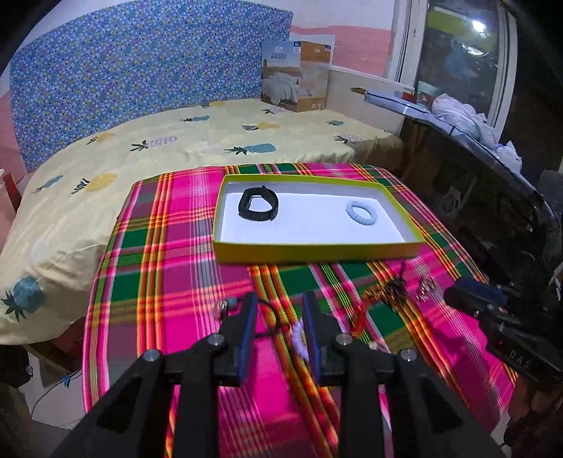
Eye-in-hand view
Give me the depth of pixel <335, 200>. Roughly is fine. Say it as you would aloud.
Thirty-five centimetres

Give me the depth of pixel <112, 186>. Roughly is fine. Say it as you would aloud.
Forty-six centimetres

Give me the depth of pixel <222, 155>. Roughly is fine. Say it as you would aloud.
Sixty-one centimetres

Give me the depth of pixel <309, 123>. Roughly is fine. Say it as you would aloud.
One hundred three centimetres

